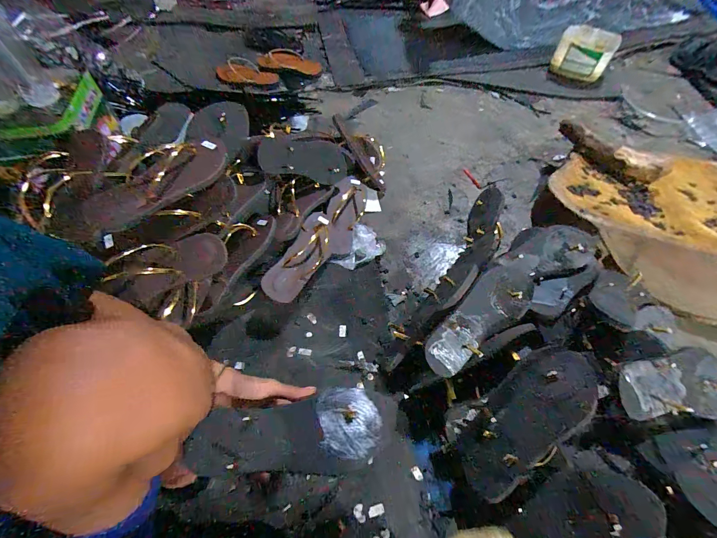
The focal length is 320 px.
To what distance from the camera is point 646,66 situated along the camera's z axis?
3.722ft

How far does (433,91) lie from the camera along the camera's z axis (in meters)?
1.116

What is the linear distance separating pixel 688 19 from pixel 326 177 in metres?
1.670

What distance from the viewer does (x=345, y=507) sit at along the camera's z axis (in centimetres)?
48.3

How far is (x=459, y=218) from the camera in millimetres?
806

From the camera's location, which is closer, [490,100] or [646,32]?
[490,100]

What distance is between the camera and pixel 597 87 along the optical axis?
1103 mm

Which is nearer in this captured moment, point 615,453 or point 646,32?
point 615,453

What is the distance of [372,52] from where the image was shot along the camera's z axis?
1070 mm

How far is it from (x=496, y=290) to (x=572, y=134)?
586 mm

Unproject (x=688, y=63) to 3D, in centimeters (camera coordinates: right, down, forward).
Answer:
(116.9, -72.9, 112.9)

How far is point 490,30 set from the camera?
120.1 centimetres

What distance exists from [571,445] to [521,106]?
1070 millimetres

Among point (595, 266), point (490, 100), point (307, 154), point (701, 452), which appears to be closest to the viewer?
point (701, 452)

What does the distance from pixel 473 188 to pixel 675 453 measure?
0.659 meters

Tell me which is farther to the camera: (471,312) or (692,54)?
(692,54)

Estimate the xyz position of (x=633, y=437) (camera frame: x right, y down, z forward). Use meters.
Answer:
(0.367, 0.224, 0.424)

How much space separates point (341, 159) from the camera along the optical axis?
0.798m

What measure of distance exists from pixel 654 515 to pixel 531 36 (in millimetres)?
1510

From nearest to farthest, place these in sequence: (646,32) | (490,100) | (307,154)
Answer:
1. (307,154)
2. (490,100)
3. (646,32)

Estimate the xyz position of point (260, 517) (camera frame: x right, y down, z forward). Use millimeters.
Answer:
(-143, 362, 464)

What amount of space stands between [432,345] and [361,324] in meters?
0.191

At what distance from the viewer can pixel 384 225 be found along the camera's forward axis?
2.607ft
